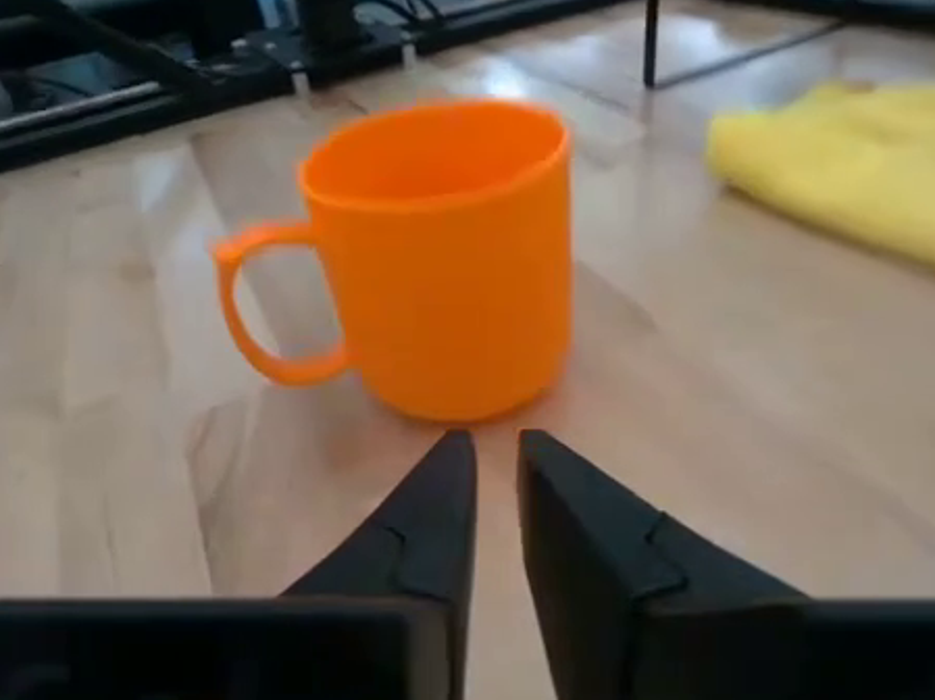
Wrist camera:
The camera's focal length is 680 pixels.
the mug span across - 4 inches
the mug range from camera - 7 inches
